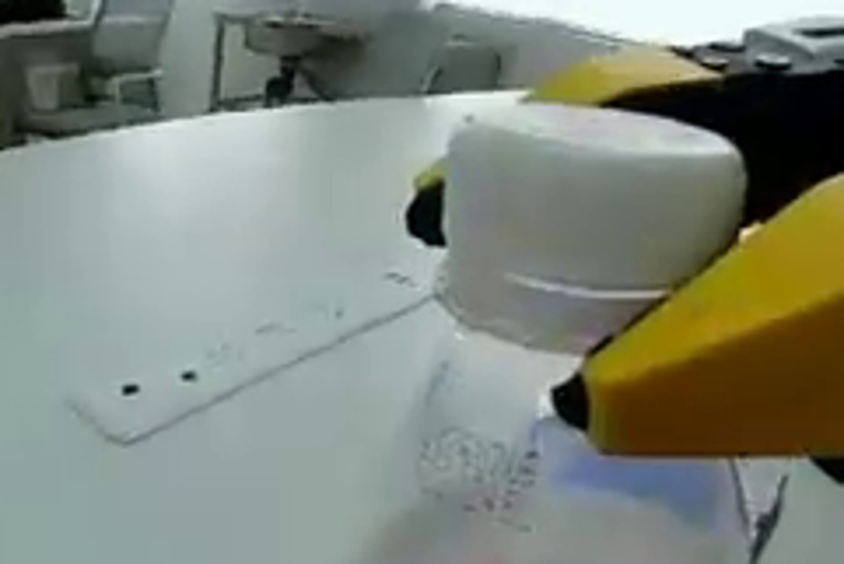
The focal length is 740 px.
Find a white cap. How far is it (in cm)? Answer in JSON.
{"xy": [586, 183], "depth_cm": 6.9}
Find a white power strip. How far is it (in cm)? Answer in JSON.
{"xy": [246, 355], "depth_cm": 39.0}
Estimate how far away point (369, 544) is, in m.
0.092
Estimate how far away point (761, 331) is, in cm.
6.5
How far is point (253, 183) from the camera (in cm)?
68.5
